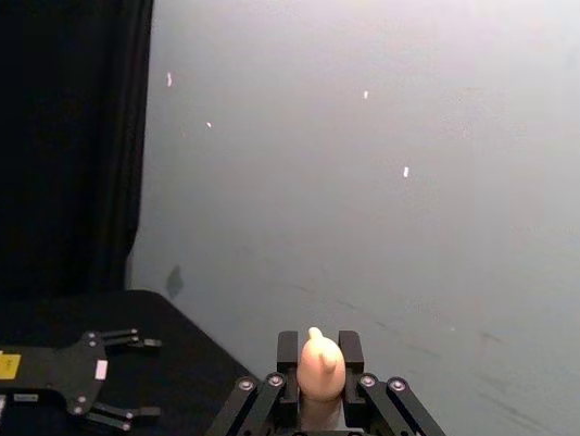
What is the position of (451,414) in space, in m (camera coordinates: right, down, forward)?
(0.169, 0.206, 0.446)

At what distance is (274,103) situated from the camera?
65.5cm

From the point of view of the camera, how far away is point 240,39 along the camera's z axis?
0.720 metres

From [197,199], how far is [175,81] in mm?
262

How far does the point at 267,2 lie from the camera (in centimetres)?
66.8

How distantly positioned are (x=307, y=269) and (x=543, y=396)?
31.3 cm

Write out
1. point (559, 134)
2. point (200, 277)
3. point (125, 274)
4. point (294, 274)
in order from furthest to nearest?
point (125, 274), point (200, 277), point (294, 274), point (559, 134)

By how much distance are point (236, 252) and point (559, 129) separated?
1.654 feet

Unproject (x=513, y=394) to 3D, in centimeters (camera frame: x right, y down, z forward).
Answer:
(21.2, 16.7, 40.2)

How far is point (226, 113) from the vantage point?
0.748m

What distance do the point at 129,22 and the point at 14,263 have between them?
0.572 metres

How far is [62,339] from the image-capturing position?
0.681 m

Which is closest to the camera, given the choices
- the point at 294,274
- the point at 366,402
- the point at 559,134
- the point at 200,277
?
the point at 366,402

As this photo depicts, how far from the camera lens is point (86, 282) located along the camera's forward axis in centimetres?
99.9

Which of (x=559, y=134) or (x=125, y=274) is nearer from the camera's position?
(x=559, y=134)

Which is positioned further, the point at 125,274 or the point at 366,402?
the point at 125,274

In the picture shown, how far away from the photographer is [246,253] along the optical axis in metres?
0.705

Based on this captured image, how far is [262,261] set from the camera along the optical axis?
2.213 ft

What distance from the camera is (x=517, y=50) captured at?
1.297 feet

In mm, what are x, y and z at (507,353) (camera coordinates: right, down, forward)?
(208, 130, 405)

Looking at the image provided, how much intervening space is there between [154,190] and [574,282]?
2.648 ft

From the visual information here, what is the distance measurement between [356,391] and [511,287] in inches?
12.83
